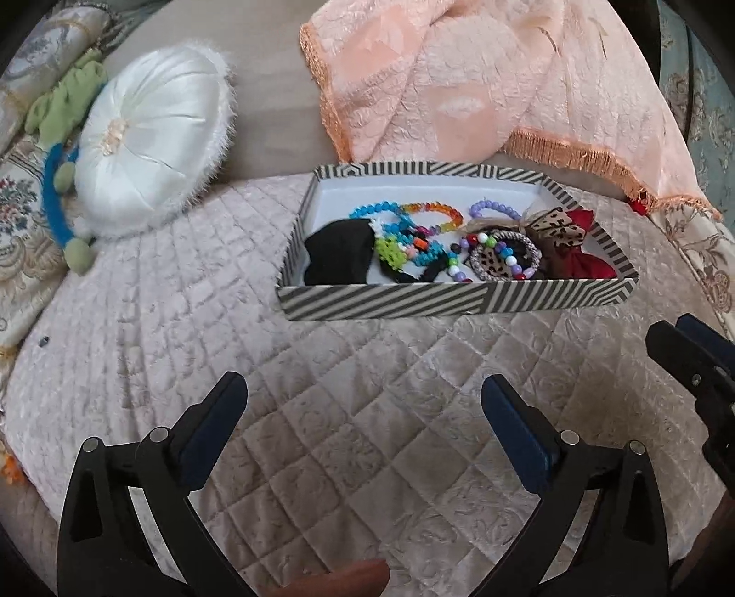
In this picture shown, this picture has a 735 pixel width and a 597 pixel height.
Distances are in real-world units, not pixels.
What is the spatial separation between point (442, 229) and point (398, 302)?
0.124 meters

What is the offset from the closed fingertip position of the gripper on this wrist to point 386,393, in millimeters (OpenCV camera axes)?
(14, 22, 37)

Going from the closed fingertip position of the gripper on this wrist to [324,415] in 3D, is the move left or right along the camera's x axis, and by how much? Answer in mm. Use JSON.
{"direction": "left", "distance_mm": 23}

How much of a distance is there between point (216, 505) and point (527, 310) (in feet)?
0.848

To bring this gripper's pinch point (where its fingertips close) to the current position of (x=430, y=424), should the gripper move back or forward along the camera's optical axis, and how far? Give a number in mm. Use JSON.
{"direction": "forward", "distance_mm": 20}

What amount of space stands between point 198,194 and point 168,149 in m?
0.094

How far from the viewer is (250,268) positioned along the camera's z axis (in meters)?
0.266

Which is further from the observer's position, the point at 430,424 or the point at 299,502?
the point at 430,424

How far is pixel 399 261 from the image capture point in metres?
0.222

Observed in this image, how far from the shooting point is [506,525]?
10.0 centimetres

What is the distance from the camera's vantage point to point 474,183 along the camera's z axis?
345 millimetres

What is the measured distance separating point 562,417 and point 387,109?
440 millimetres

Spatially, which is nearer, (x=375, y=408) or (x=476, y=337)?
(x=375, y=408)

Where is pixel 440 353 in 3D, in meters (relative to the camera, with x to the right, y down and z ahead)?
(0.053, 0.036, 0.186)

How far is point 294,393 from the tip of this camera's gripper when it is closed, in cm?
6.4

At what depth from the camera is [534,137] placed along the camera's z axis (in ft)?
1.123

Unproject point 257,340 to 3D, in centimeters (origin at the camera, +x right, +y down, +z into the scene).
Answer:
(-8.0, 2.9, 20.3)

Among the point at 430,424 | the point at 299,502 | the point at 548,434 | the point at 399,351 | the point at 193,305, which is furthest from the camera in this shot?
the point at 193,305

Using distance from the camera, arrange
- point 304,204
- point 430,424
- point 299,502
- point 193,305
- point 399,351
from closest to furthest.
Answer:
point 299,502 → point 430,424 → point 399,351 → point 193,305 → point 304,204

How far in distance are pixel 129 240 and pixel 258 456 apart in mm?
435

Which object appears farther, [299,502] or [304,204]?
[304,204]

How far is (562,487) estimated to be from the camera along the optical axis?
0.046 meters

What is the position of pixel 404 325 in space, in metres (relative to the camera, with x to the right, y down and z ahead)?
(0.030, 0.018, 0.204)

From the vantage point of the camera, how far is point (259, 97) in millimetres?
382

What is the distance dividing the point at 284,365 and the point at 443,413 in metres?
0.109

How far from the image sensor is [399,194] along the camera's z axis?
338mm

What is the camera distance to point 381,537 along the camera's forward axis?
10.6 cm
